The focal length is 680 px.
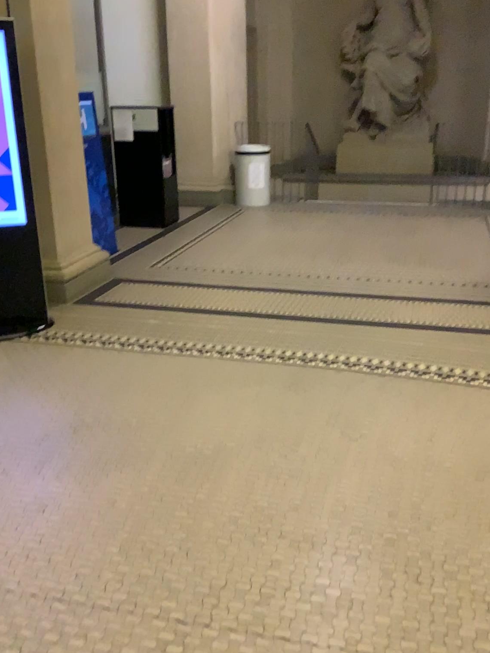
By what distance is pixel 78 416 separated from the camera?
3.23 meters

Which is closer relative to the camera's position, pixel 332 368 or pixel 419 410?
pixel 419 410

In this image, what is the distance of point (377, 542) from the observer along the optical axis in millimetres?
2322

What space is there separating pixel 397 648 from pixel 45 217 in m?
3.47

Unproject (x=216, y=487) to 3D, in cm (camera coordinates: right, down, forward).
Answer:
(-11, 62, 266)

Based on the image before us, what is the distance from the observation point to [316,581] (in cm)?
215

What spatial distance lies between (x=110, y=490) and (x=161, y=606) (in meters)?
0.69

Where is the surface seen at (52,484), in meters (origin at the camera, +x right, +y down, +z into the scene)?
(-0.75, 0.62, 2.71)

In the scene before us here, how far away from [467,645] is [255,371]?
1.98 metres

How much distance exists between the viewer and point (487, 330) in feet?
14.0

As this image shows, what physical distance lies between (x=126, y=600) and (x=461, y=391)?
206cm

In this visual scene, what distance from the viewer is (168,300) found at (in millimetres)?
4786

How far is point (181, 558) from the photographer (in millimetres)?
2264

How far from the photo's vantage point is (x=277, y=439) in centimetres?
300

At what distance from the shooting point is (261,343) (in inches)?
159

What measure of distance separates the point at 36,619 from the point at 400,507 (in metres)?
1.28

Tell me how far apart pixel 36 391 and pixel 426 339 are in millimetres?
2250

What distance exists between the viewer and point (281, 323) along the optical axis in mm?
4368

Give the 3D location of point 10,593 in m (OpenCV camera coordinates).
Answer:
(-0.71, 0.81, 2.13)
